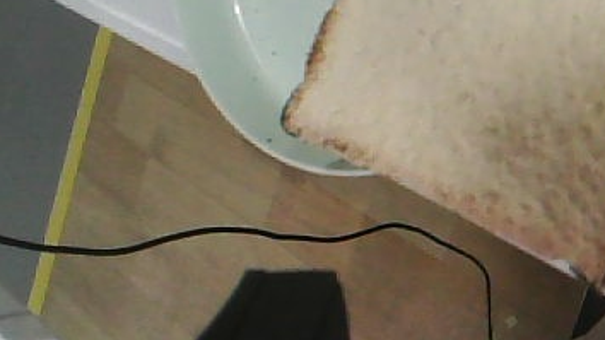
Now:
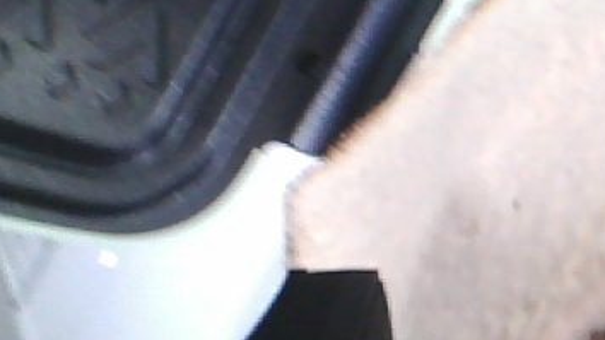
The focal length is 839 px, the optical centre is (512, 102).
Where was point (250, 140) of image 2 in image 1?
out of view
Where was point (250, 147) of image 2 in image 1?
out of view
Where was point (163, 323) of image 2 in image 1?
out of view
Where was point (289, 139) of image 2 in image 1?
out of view
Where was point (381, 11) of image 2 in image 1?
out of view
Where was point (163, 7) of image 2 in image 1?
out of view
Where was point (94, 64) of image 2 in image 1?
out of view
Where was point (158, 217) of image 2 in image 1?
out of view
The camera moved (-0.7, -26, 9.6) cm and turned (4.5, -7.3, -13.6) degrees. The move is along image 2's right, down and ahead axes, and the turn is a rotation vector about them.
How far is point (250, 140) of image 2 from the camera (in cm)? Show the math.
In image 1: out of view, so can't triangulate
Estimated depth: about 21.0 cm
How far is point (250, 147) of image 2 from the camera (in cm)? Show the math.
In image 1: out of view, so can't triangulate
Estimated depth: about 21.1 cm
